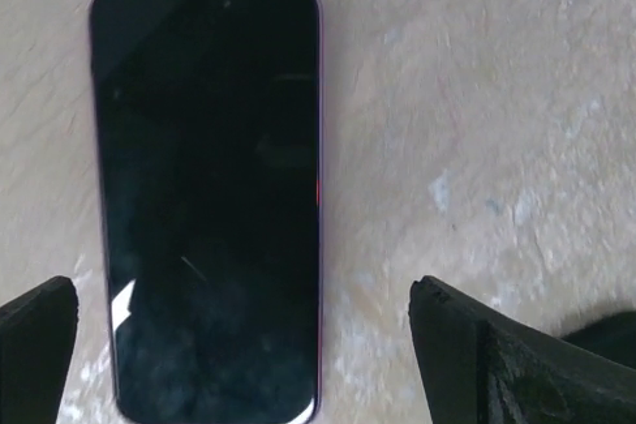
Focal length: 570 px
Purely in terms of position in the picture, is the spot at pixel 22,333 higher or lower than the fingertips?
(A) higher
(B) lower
(B) lower
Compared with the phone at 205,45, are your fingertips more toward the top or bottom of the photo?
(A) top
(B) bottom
(B) bottom
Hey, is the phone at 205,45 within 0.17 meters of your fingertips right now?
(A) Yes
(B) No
(A) Yes
